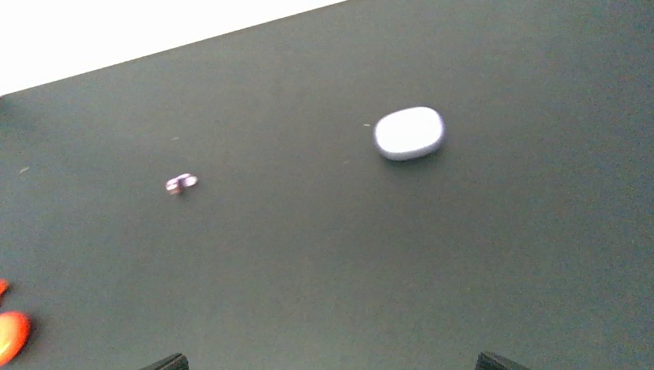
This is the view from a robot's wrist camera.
What is the depth value of pixel 150,206?
Answer: 0.382 m.
Between pixel 244,344 and pixel 128,286, how far is it?
Answer: 0.150 m.
Is pixel 244,344 or pixel 568,37 the nearer one?
Answer: Pixel 244,344.
Quick one: depth of pixel 352,313?
Answer: 0.266 m.
